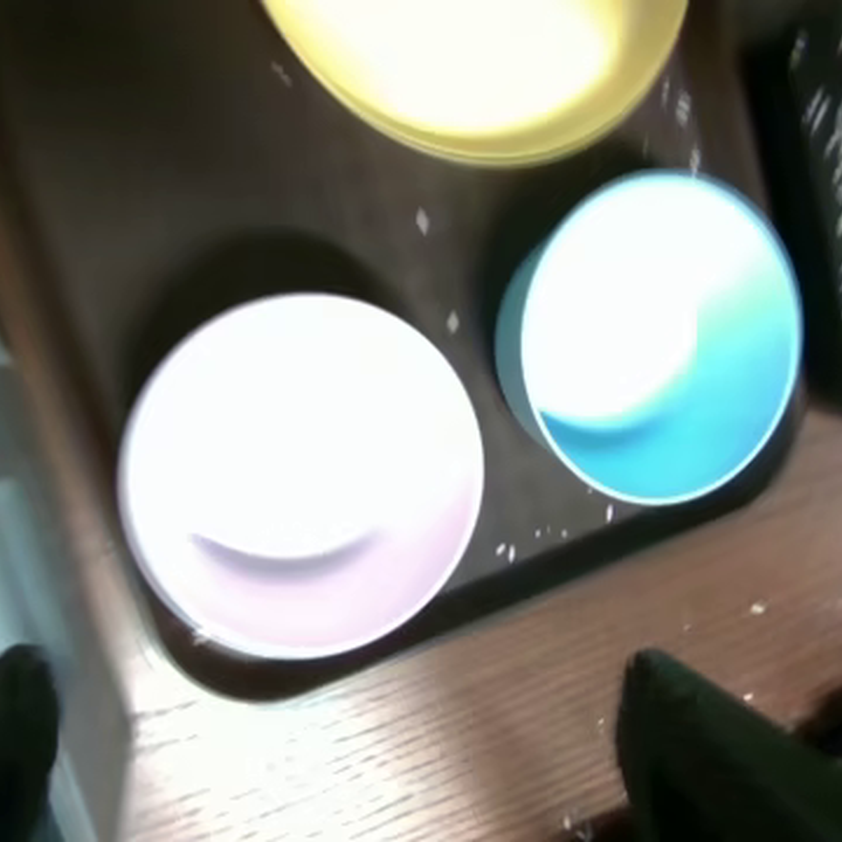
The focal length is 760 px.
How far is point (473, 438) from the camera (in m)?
0.259
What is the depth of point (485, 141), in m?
0.295
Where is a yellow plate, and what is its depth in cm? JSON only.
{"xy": [497, 83], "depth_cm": 29.9}
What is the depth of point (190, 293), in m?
0.278
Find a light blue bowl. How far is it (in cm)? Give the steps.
Pixel: (663, 235)
Edge pixels: (550, 448), (771, 226)
Apparent size = sqrt((771 - 550)**2 + (448 - 226)**2) = 313 px
True size ~ 11.7 cm
Distance = focal length * true size / apparent size = 760 * 11.7 / 313 = 28.4 cm
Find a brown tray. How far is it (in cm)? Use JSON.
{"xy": [211, 190], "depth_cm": 27.7}
